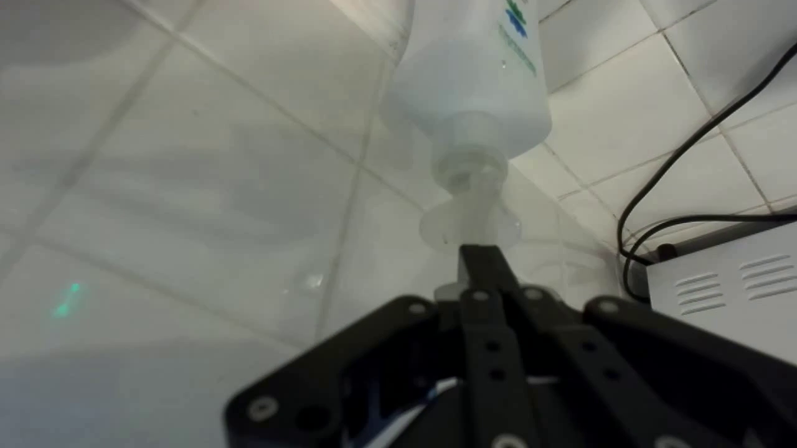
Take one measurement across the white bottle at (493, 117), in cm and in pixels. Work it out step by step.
Actual size ≈ 5.6 cm
Edges: (416, 126), (549, 111)
Size in the image = √((549 − 416)² + (126 − 111)²) = 134 px
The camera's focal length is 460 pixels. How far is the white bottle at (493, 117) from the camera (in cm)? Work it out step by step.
Depth = focal length × actual size / size in the image = 460 × 5.6 / 134 = 19.2 cm
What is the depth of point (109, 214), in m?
0.166
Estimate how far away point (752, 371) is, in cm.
9.5
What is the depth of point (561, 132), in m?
0.370
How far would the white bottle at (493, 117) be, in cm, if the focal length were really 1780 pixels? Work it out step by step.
Depth = focal length × actual size / size in the image = 1780 × 5.6 / 134 = 74.4 cm
